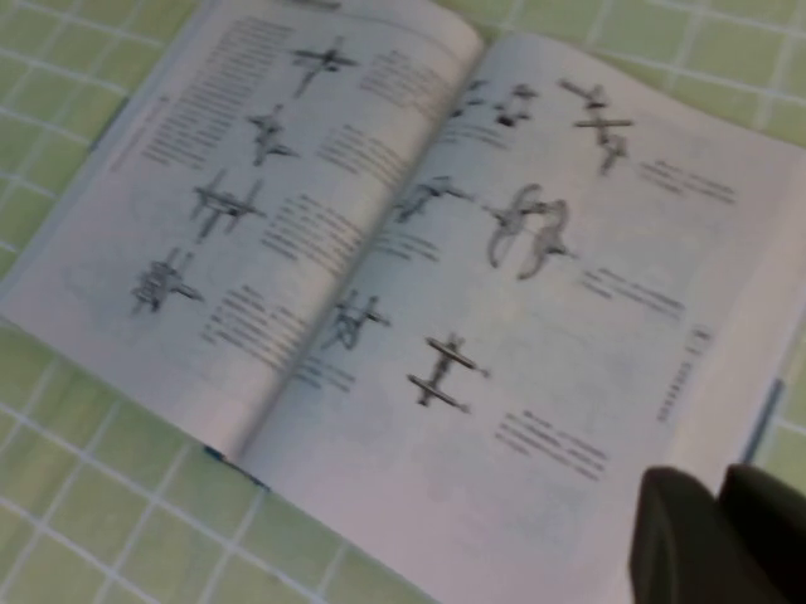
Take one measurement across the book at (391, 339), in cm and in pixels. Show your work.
Physical size ≈ 26.7 cm
Edge pixels: (287, 499), (580, 51)
Size in the image = √((580 − 287)² + (499 − 51)²) = 535 px
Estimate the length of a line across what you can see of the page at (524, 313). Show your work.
Physical size ≈ 26.7 cm
Edge pixels: (407, 578), (629, 79)
Size in the image = √((629 − 407)² + (578 − 79)²) = 546 px
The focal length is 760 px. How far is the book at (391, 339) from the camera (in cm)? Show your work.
Depth = focal length × physical size / size in the image = 760 × 26.7 / 535 = 37.9 cm
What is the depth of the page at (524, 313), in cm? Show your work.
Depth = focal length × physical size / size in the image = 760 × 26.7 / 546 = 37.2 cm
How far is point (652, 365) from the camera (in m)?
0.339
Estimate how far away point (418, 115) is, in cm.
41.1
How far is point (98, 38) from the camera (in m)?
0.504
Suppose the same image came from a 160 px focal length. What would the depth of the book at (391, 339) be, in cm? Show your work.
Depth = focal length × physical size / size in the image = 160 × 26.7 / 535 = 8.0 cm
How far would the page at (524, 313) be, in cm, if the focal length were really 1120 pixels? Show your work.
Depth = focal length × physical size / size in the image = 1120 × 26.7 / 546 = 54.8 cm
